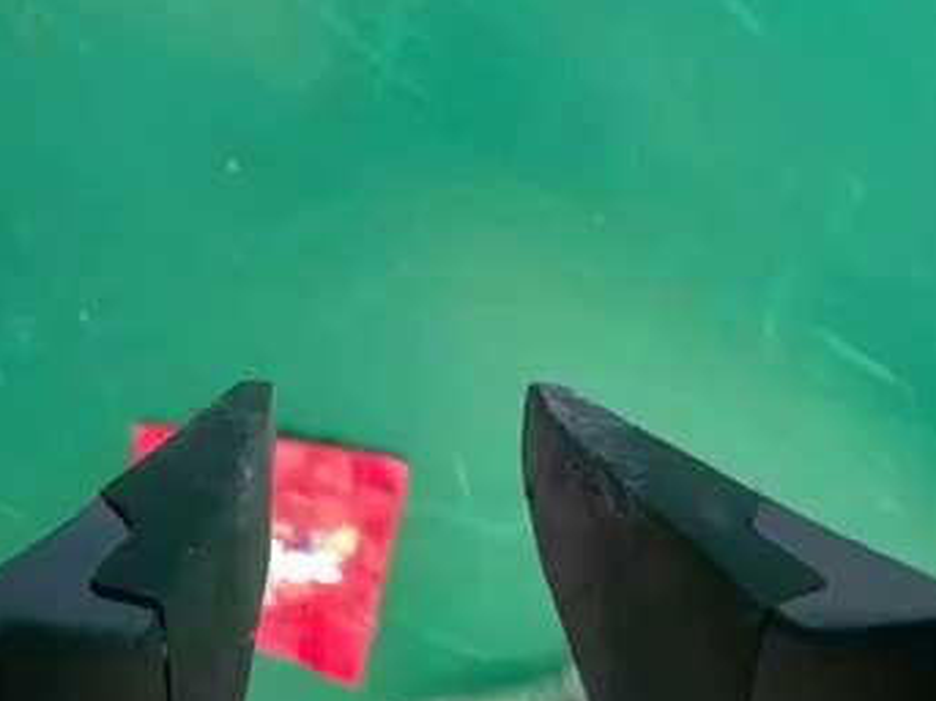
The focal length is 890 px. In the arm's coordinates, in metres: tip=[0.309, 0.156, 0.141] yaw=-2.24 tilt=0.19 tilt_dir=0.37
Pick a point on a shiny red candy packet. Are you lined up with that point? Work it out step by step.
Shiny red candy packet: pixel (338, 496)
Where the gripper would land: (464, 217)
Gap right in the image ≈ -0.034 m
Gap up in the image ≈ -0.084 m
Image right, in the arm's axes = (cos(yaw), sin(yaw)) = (cos(-2.24), sin(-2.24)) = (-0.620, -0.784)
Image up, in the arm's axes = (-sin(yaw), cos(yaw)) = (0.784, -0.620)
Move = gap right · image right + gap up · image up = -0.034 · (-0.620, -0.784) + (-0.084) · (0.784, -0.620) = (-0.045, 0.079) m
Target = tip + move = (0.309, 0.156) + (-0.045, 0.079) = (0.264, 0.235) m
Length of the move = √((-0.045)² + 0.079²) = 0.091 m
Lined up (within 0.02 m)? 0.091 ≥ 0.02, so no
